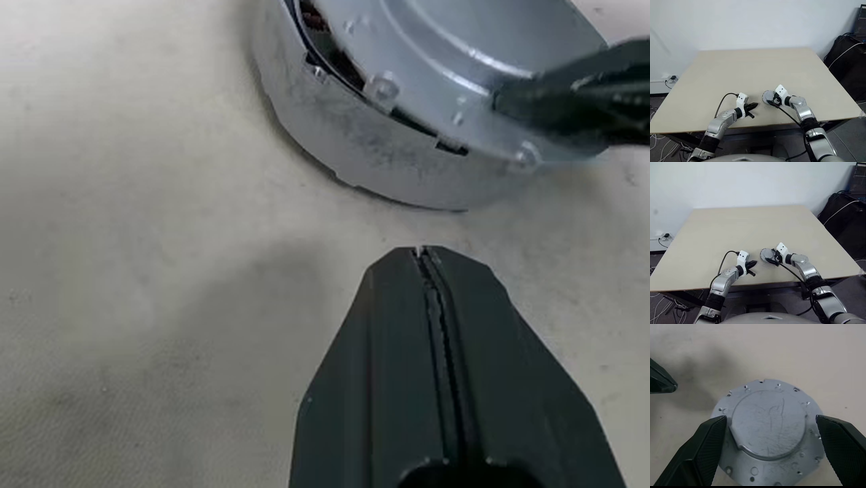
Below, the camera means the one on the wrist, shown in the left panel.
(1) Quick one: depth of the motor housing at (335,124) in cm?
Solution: 13.1 centimetres.
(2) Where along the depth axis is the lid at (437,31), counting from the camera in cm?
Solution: 12.4 centimetres.
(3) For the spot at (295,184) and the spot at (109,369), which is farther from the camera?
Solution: The spot at (295,184).
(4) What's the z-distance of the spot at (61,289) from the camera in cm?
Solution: 11.3 centimetres.
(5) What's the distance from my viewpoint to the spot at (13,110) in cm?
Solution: 12.9 centimetres.
